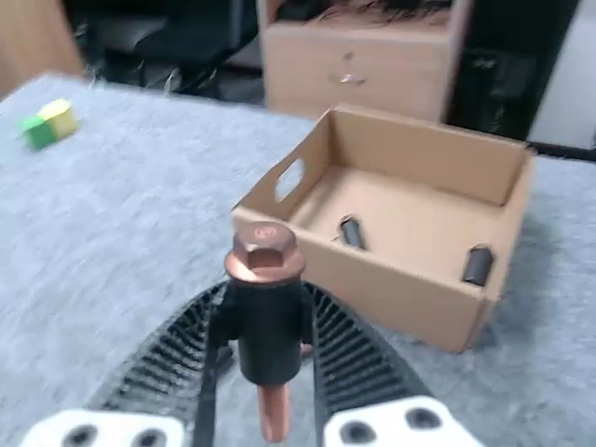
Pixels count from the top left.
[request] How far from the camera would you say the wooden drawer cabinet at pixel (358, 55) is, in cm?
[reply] Around 108 cm.
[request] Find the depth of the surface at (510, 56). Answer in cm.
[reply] Around 123 cm.
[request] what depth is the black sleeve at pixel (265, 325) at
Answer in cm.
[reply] Around 12 cm.
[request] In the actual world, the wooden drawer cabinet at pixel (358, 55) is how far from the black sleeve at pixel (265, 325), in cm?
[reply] Around 108 cm.
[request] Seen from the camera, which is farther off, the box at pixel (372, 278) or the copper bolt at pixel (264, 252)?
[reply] The box.
